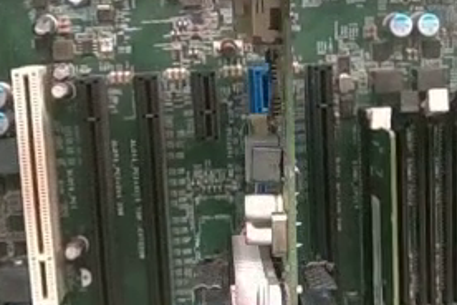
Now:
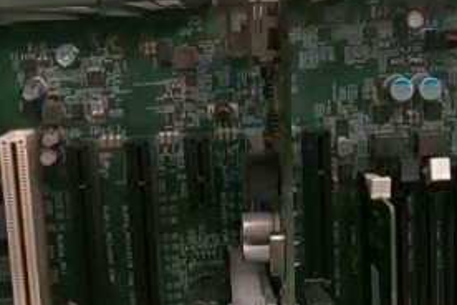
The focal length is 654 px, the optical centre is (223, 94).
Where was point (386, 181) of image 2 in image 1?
[386, 111]
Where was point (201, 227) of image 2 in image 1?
[207, 162]
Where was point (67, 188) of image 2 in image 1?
[76, 123]
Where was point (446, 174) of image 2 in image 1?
[444, 106]
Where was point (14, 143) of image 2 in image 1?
[26, 75]
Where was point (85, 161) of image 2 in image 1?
[95, 94]
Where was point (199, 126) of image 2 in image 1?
[205, 63]
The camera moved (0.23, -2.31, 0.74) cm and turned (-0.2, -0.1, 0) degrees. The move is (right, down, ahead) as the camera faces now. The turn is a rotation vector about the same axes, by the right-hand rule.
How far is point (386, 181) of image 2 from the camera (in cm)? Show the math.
Same point in image 1: (386, 111)
Lens distortion: small
Corrected for the turn = (386, 111) rotated by (0.2, 0.1, 0) degrees = (387, 109)
Shift in y = 109 - 181 = -72 px
Pixels from centre = 109 - 94 = 15 px
Depth = (focal length · move down - pixels from centre · move ahead) / shift = (654 · (-2.31) - 15 · 0.74) / (-72) = (-1510.74 - 11.1) / (-72) = -1521.84 / (-72) = 21.1 cm
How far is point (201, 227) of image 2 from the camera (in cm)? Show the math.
Same point in image 1: (207, 162)
Lens distortion: small
Corrected for the turn = (207, 162) rotated by (0.2, 0.1, 0) degrees = (208, 160)
Shift in y = 160 - 227 = -67 px
Pixels from centre = 160 - 94 = 66 px
Depth = (focal length · move down - pixels from centre · move ahead) / shift = (654 · (-2.31) - 66 · 0.74) / (-67) = (-1510.74 - 48.84) / (-67) = -1559.58 / (-67) = 23.3 cm
